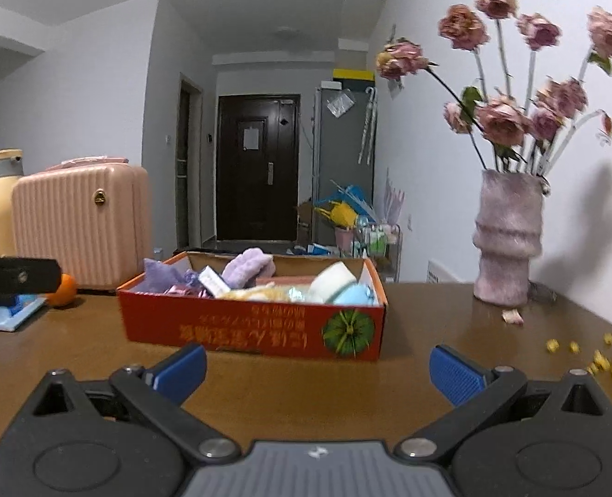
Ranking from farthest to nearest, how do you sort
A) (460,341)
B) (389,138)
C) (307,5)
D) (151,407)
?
1. (307,5)
2. (389,138)
3. (460,341)
4. (151,407)

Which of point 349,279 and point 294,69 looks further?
point 294,69

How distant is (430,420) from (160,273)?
0.378m

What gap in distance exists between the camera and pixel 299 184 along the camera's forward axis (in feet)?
15.917

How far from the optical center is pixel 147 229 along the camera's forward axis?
0.639 meters

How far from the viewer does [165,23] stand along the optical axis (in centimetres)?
252.9

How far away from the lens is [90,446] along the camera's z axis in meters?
0.047

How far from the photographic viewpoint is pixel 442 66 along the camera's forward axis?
4.344ft

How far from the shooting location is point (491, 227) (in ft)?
1.761

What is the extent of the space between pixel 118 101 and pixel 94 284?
8.664 ft

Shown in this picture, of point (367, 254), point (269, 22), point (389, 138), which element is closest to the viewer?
point (367, 254)

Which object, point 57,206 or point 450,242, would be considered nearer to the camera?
point 57,206

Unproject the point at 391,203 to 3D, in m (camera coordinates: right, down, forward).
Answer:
(0.604, -0.324, 2.378)

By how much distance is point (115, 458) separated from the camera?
0.045 m

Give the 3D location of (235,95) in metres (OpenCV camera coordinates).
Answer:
(-1.025, -2.209, 4.554)

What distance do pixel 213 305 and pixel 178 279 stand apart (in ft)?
0.435

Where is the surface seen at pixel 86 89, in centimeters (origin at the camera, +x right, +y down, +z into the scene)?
(-201.1, -146.9, 241.7)

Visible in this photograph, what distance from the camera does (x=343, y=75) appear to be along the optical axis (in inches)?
118.83

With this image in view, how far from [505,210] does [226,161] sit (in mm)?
4662

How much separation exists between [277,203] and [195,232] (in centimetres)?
131.0

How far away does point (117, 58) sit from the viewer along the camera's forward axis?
93.63 inches

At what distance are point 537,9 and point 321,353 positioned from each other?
3.184ft

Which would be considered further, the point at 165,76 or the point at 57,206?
the point at 165,76
